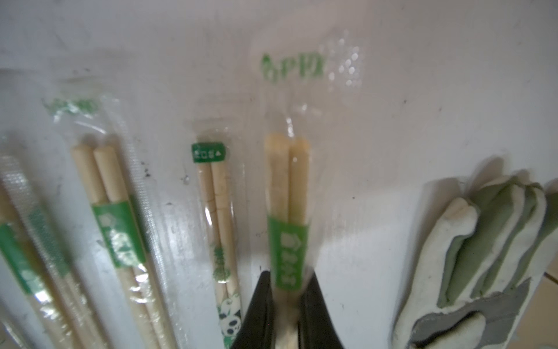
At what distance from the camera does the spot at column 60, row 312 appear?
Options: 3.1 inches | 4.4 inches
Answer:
3.1 inches
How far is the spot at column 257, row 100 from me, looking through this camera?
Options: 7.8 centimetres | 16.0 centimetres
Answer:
7.8 centimetres
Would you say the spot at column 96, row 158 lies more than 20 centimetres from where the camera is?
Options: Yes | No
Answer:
No
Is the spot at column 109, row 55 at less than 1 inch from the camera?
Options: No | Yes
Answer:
No
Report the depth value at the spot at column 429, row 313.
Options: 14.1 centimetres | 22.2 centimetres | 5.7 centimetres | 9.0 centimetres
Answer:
14.1 centimetres
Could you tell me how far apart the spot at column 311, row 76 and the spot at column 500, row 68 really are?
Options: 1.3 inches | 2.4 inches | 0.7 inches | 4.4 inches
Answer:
4.4 inches
